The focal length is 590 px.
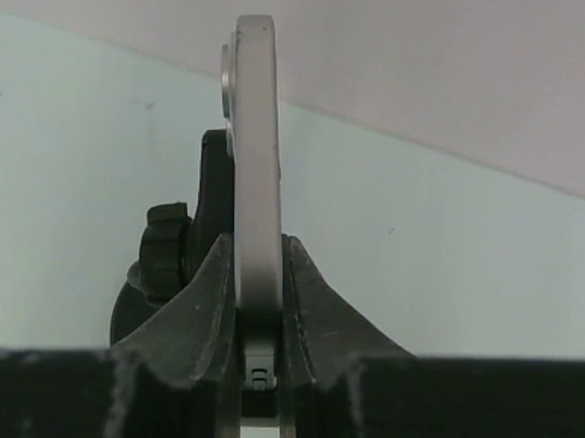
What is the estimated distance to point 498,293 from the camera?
15.94 inches

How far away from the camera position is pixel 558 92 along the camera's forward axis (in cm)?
33.8

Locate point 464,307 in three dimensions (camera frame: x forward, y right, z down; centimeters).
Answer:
(39.7, 11.3, 5.8)

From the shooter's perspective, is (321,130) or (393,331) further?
(321,130)

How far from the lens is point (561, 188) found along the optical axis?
1.420ft

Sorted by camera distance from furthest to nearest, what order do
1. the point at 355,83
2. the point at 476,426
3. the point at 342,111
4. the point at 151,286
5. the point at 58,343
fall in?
the point at 342,111 > the point at 355,83 > the point at 58,343 > the point at 151,286 > the point at 476,426

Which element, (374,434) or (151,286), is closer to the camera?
(374,434)

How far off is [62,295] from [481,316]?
266 mm

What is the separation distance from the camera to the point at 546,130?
37.5 cm

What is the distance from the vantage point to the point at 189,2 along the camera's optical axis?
1.121 feet

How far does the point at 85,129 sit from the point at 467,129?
0.255 meters

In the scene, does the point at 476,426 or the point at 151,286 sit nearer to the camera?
the point at 476,426

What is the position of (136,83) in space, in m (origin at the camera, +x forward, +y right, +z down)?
(0.402, -0.108, -0.094)

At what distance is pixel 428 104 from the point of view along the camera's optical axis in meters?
0.381

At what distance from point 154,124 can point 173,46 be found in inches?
2.14

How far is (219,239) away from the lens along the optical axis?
0.142m

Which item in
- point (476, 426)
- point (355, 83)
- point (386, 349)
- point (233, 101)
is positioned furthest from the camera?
point (355, 83)

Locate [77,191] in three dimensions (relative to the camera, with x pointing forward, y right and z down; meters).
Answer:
(0.372, -0.138, -0.018)

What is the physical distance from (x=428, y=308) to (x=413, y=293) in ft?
0.044

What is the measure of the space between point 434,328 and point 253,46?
0.307 meters

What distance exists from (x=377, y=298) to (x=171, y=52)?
21.5 cm

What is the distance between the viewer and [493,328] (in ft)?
1.301

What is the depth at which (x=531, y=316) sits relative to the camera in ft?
1.327
